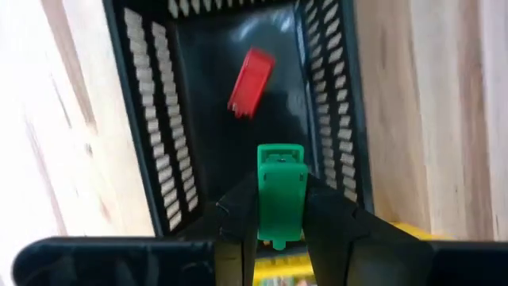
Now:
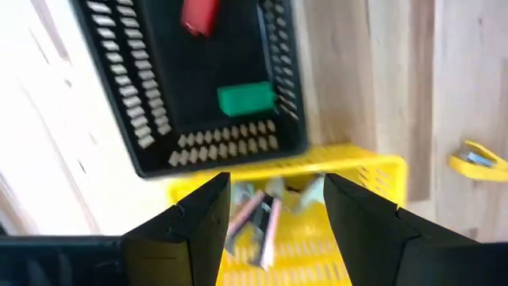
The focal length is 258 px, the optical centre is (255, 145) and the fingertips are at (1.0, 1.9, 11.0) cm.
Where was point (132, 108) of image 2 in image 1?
[164, 182]
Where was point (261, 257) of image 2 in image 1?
out of view
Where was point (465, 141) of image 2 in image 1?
out of view
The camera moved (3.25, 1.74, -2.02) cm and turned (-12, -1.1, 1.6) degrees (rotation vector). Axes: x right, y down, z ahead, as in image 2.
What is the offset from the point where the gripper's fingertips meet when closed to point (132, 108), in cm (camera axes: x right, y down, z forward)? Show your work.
In image 1: (164, 182)
Lens distortion: small
With the camera's turn undone = (164, 182) rotated by (12, 1.1, -1.6) degrees = (171, 130)
Parallax in x = 171 - 132 = 39 px
Pixels from centre = 171 - 255 = -84 px
Depth = (focal length × move right - pixels from centre × move ahead) / parallax = (258 × 3.25 - (-84) × (-2.02)) / 39 = (838.5 - 169.68) / 39 = 668.82 / 39 = 17.1 cm
Right of the camera = (x - centre x) × depth / focal length = (132 - 255) × 17.1 / 258 = -8.2 cm
Down from the camera = (y - centre y) × depth / focal length = (108 - 145) × 17.1 / 258 = -2.5 cm
From the fingertips = (right, down, depth) - fingertips = (-8.2, -2.5, 17.1) - (1.0, 1.9, 11.0) = (-9.2, -4.4, 6.1) cm
Between the fingers? no
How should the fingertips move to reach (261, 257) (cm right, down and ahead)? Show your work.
In image 1: out of view, so can't triangulate
Depth ≈ 19.3 cm
Right of the camera = (x - centre x) × depth / focal length = (261 - 255) × 19.3 / 258 = 0.4 cm
Down from the camera = (y - centre y) × depth / focal length = (257 - 145) × 19.3 / 258 = 8.4 cm
From the fingertips = (right, down, depth) - fingertips = (0.4, 8.4, 19.3) - (1.0, 1.9, 11.0) = (-0.6, 6.5, 8.3) cm
Between the fingers? no
